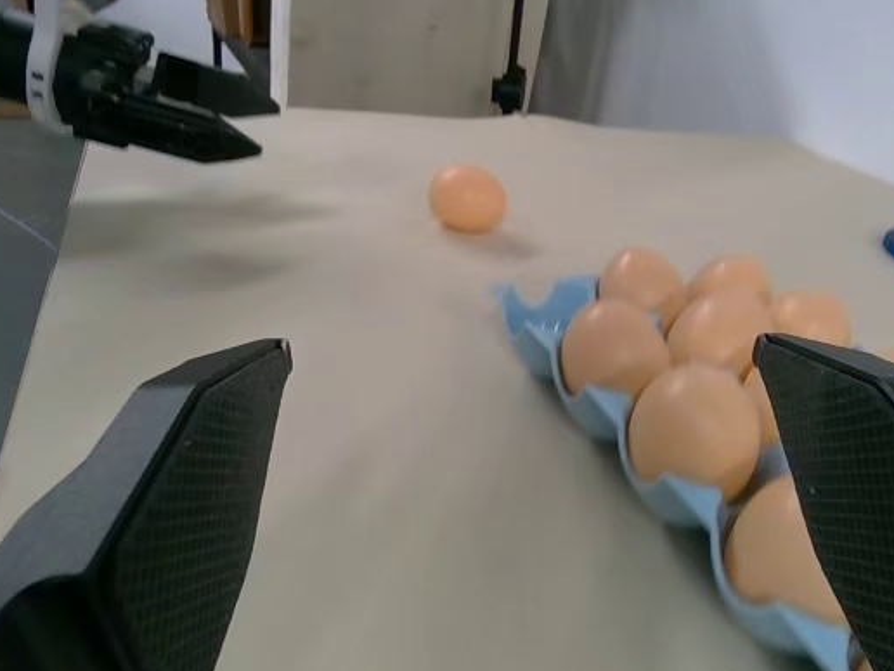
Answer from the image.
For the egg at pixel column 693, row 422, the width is 4.0 centimetres.
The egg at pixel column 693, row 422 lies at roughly 22.2 centimetres from the camera.
